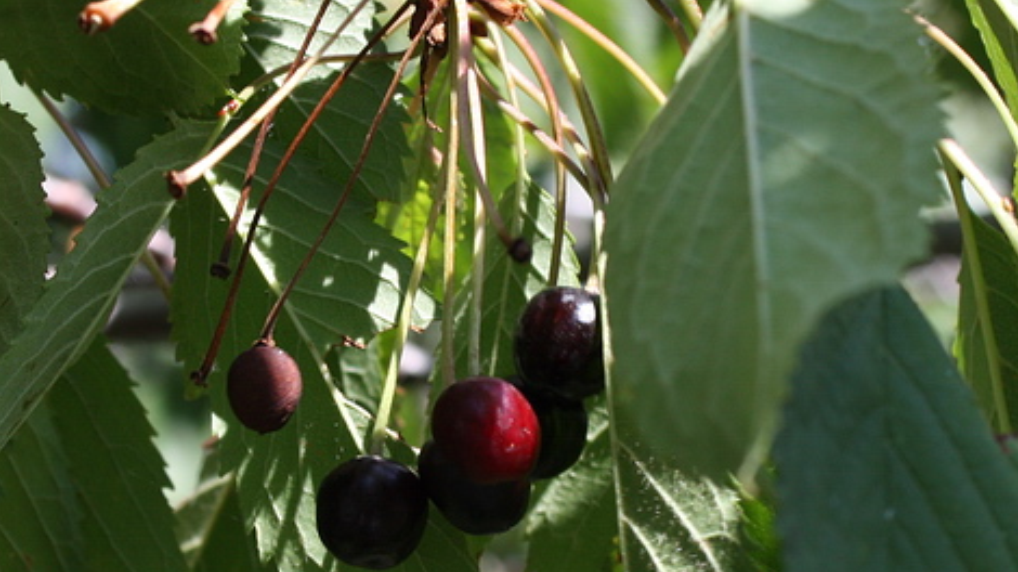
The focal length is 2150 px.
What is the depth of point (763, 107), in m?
0.253
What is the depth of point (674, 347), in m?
0.239
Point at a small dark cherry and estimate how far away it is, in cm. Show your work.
Position in the image: (562, 343)
Edge pixels: (553, 287), (568, 397)
Size in the image = √((568 - 553)² + (397 - 287)²) = 111 px
Actual size ≈ 1.6 cm
Depth = focal length · actual size / size in the image = 2150 · 1.6 / 111 = 31.0 cm
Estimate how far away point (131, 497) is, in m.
0.365
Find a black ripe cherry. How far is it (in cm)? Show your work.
Position in the image: (371, 512)
Edge pixels: (317, 534), (423, 490)
Size in the image = √((423 - 317)² + (534 - 490)²) = 115 px
Actual size ≈ 1.6 cm
Depth = focal length · actual size / size in the image = 2150 · 1.6 / 115 = 29.9 cm
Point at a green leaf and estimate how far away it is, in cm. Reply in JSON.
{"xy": [765, 198], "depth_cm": 24.4}
